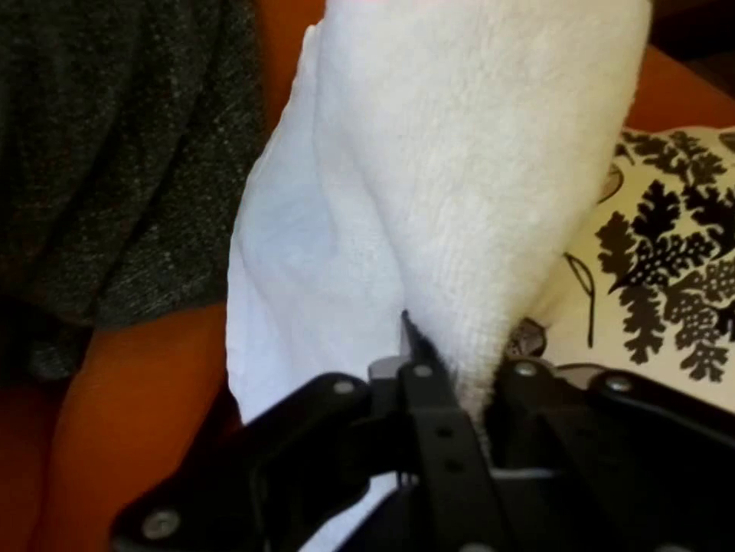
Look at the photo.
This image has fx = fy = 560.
[request] What depth would a depth sensor at the camera report for the towel seen at (478, 152)? Tell me briefly.
[reply] Looks like 5.8 inches.
[request] Which sits closer to the camera, the surface at (560, 203) or the surface at (219, 143), in this frame? Tell me briefly.
[reply] The surface at (560, 203) is the nearer one.
[request] How far do you reckon the towel seen at (478, 152) is from the surface at (452, 244)? Tell me briefly.
[reply] They're about 1.0 inches apart.
